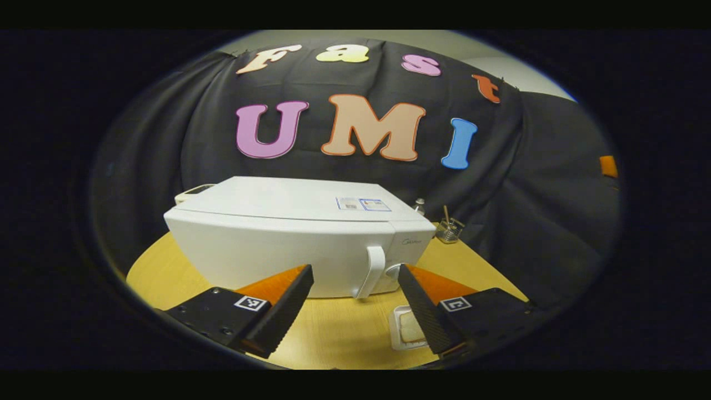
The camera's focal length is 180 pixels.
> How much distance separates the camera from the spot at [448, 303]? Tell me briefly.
The spot at [448, 303] lies at roughly 7.3 cm from the camera.
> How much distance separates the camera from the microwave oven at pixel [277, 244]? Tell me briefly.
The microwave oven at pixel [277, 244] lies at roughly 21.2 cm from the camera.
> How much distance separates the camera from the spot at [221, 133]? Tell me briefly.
The spot at [221, 133] lies at roughly 52.8 cm from the camera.
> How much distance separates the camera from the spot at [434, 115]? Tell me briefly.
The spot at [434, 115] lies at roughly 57.7 cm from the camera.
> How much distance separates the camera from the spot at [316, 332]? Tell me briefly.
The spot at [316, 332] lies at roughly 23.4 cm from the camera.
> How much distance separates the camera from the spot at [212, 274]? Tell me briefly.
The spot at [212, 274] lies at roughly 22.0 cm from the camera.
